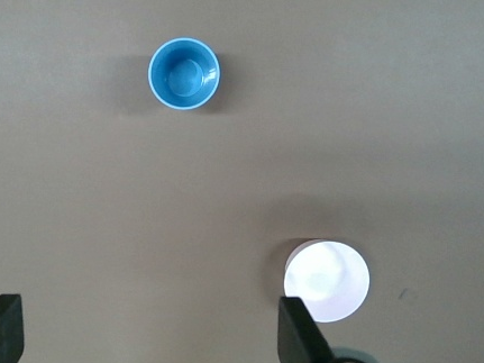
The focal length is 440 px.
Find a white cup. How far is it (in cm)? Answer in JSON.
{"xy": [327, 281], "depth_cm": 64.4}
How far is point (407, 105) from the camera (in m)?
0.61
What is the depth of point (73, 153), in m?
0.63
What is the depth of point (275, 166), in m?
0.63
